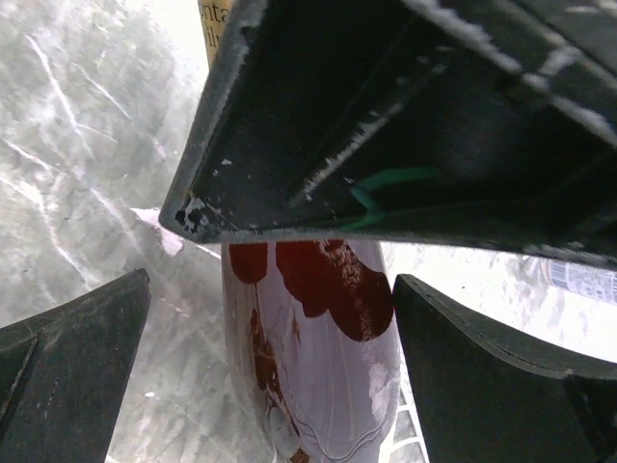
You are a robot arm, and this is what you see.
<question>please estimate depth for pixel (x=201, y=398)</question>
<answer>24.3 cm</answer>
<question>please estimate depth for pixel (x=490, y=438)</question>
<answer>7.8 cm</answer>
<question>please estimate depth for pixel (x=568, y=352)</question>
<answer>8.5 cm</answer>
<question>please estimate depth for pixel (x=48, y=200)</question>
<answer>17.7 cm</answer>
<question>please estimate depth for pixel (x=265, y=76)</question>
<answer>6.5 cm</answer>
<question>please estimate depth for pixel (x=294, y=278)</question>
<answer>12.1 cm</answer>
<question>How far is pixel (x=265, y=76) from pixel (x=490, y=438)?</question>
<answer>7.5 cm</answer>
